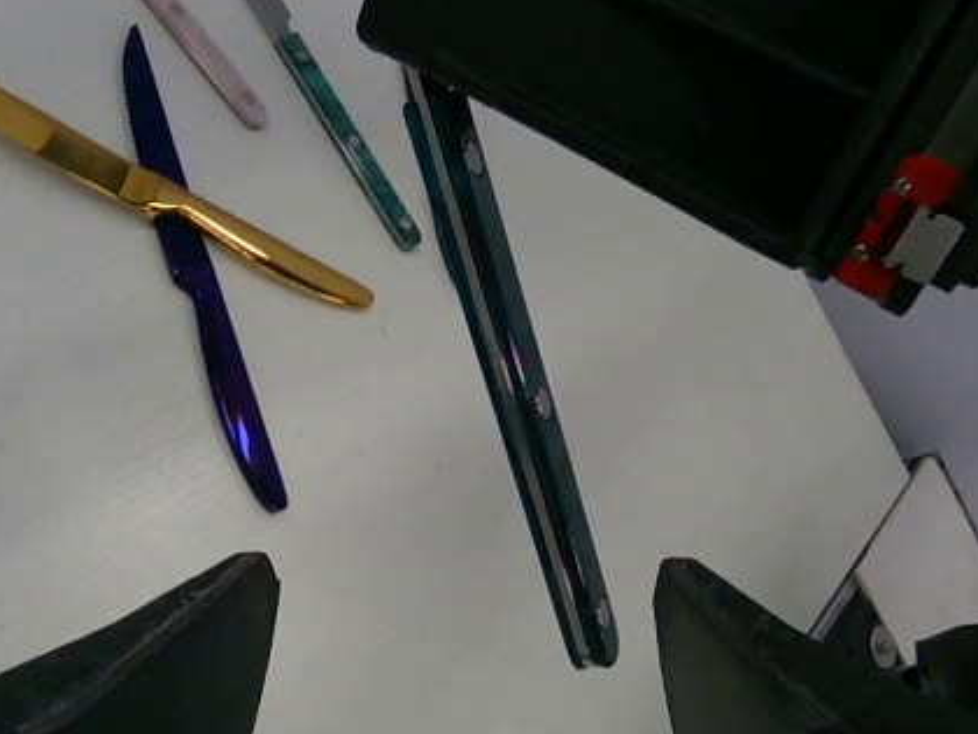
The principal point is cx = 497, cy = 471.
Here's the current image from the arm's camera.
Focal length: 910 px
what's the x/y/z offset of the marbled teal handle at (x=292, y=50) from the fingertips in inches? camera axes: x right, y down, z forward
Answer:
[-3.6, -8.4, 10.8]
